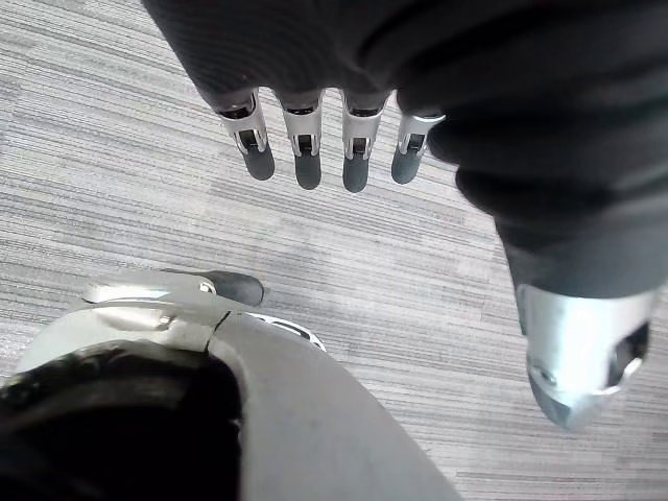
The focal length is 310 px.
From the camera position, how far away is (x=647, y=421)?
826mm

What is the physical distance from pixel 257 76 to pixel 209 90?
0.02 meters

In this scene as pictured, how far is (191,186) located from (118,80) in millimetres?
197

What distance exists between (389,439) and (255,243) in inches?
19.84

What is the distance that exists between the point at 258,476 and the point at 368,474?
0.094ft

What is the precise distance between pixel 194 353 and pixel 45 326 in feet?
1.67

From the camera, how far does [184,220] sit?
53.7cm

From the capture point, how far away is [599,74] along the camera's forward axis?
0.05 m

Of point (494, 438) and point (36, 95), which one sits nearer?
point (36, 95)

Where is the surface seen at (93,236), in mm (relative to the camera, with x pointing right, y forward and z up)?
(-396, 503, 38)

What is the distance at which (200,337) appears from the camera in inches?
6.40

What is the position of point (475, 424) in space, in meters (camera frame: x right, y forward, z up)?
(0.278, 0.682, -0.349)

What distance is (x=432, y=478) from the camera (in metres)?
0.10

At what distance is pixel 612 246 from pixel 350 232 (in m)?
0.56

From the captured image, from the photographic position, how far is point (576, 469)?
762 mm

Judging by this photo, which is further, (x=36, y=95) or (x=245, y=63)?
(x=36, y=95)

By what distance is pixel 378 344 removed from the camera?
62.6 cm

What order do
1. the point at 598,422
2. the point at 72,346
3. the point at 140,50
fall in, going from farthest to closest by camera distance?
the point at 598,422
the point at 140,50
the point at 72,346

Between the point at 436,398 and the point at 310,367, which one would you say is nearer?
the point at 310,367

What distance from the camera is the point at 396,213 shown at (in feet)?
2.11

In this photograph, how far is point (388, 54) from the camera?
60 mm

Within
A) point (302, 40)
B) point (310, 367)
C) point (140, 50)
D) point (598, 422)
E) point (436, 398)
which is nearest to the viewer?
point (302, 40)

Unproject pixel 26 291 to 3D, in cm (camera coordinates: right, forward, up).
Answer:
(-48.3, 48.0, -4.7)
